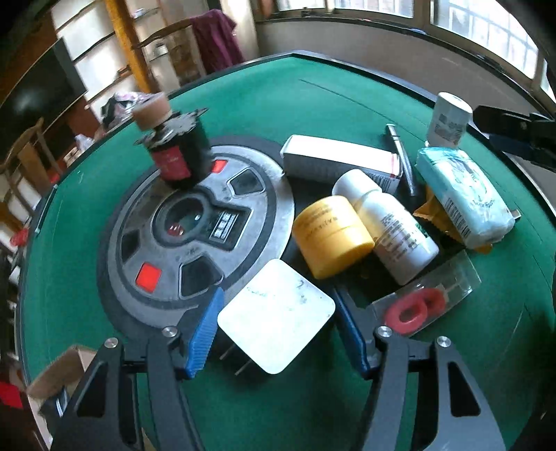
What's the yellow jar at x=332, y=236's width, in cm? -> That'd be about 3.9 cm.
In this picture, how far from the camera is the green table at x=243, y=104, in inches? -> I'd estimate 11.1 in.
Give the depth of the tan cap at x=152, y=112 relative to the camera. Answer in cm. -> Roughly 13.0 cm.
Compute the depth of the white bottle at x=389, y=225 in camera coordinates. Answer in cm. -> Close to 10.8 cm.
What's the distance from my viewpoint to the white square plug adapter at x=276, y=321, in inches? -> 3.8 in from the camera.
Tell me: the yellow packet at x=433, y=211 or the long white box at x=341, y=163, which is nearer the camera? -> The yellow packet sits closer.
